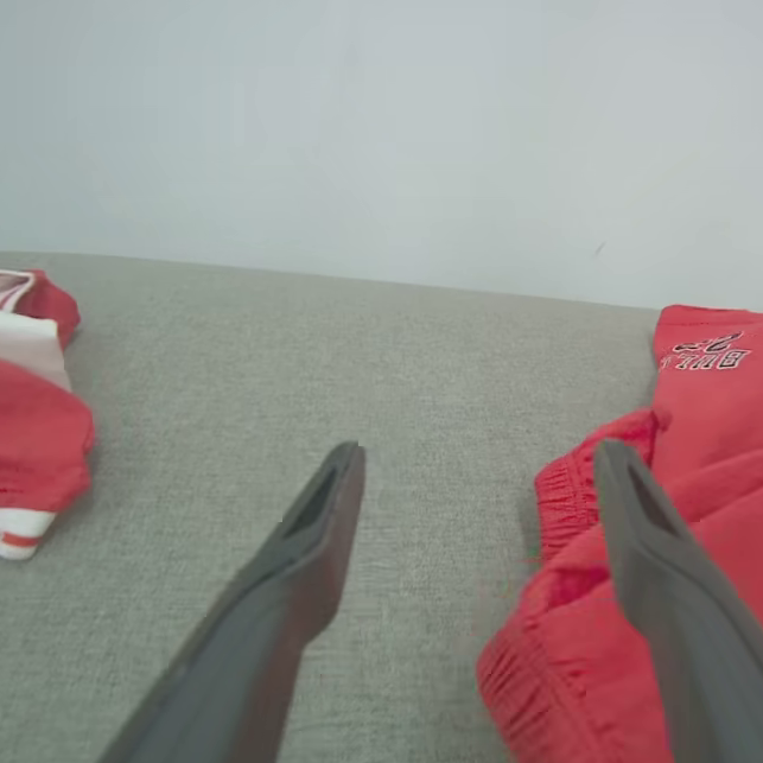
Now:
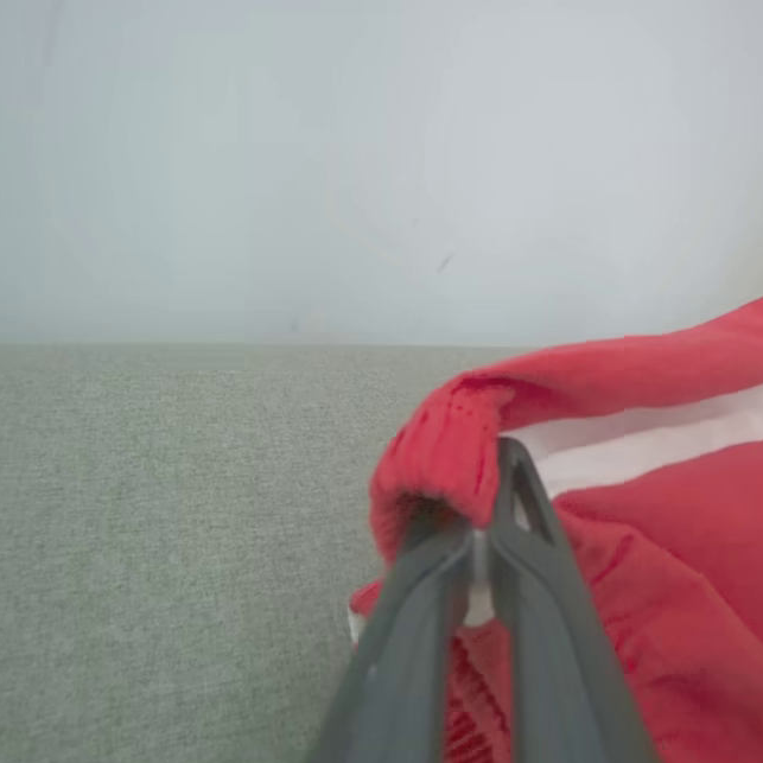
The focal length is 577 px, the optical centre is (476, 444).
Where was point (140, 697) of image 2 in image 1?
[413, 400]
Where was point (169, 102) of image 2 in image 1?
[406, 126]
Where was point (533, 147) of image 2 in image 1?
[671, 145]
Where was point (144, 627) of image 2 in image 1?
[412, 378]
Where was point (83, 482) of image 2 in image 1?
[372, 324]
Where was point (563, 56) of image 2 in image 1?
[696, 71]
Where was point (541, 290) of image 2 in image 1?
[678, 265]
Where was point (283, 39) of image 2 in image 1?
[484, 77]
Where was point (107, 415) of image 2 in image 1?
[378, 300]
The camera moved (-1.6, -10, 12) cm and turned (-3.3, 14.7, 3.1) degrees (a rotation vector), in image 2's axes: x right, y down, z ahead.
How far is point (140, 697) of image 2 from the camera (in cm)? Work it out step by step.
In image 1: (413, 400)
Lens distortion: too large to triangulate
Depth by eye ≈ 14.7 cm
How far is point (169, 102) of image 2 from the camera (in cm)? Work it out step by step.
In image 1: (406, 126)
Lens distortion: too large to triangulate
Depth by eye ≈ 35.3 cm
